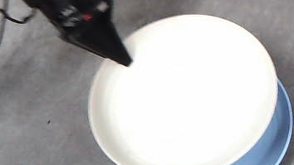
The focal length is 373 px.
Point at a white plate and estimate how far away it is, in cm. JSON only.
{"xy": [180, 93], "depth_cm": 41.9}
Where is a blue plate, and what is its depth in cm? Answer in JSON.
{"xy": [259, 156], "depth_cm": 40.9}
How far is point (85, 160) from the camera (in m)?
0.47
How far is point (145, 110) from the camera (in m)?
0.42
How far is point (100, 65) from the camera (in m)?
0.54
